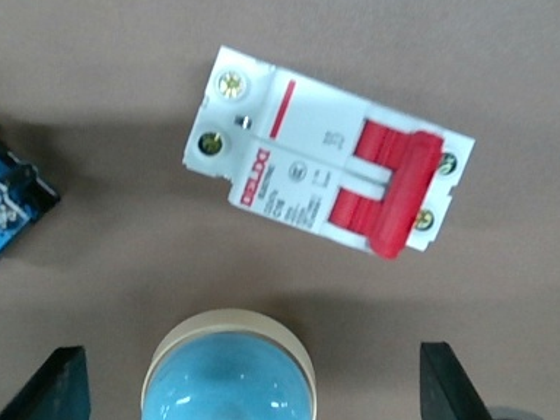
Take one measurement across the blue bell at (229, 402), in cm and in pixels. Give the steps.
Real size ≈ 5.9 cm
Edges: (140, 402), (315, 402)
Size in the image = 315 − 140 = 175 px
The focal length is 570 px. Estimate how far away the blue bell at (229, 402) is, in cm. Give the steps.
Depth = focal length × real size ÷ size in the image = 570 × 5.9 ÷ 175 = 19.2 cm
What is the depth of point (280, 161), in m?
0.136
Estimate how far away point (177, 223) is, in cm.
20.4
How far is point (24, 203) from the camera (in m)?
0.181
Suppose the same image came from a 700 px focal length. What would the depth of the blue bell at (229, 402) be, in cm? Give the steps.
Depth = focal length × real size ÷ size in the image = 700 × 5.9 ÷ 175 = 23.6 cm
